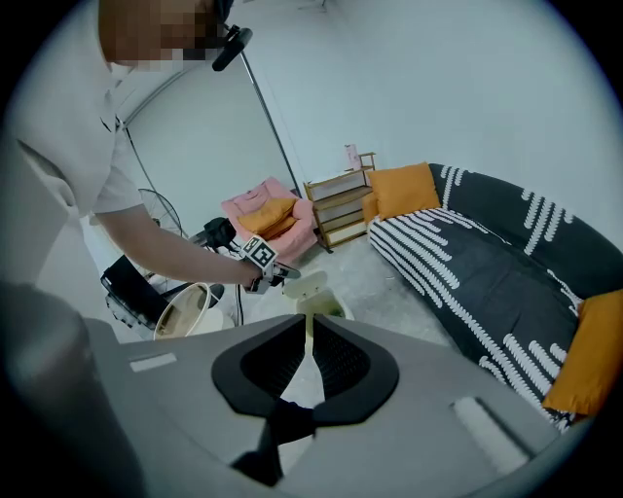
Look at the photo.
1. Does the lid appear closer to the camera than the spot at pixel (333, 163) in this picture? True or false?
True.
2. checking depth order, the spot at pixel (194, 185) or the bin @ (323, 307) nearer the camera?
The bin @ (323, 307).
